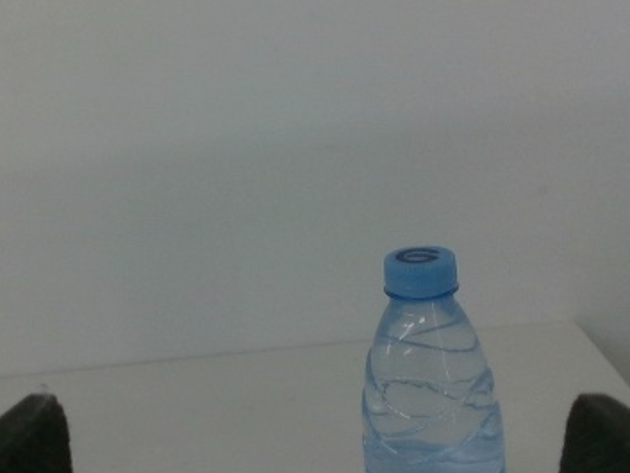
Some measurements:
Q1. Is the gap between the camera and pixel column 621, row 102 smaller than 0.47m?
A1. No

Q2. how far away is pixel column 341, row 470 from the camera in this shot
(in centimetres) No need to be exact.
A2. 50cm

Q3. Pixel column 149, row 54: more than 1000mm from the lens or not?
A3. No

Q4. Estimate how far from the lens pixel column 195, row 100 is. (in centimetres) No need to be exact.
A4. 60cm

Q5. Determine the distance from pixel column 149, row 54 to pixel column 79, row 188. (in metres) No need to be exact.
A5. 0.12m

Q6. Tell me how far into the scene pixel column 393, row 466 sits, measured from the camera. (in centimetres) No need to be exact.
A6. 36cm

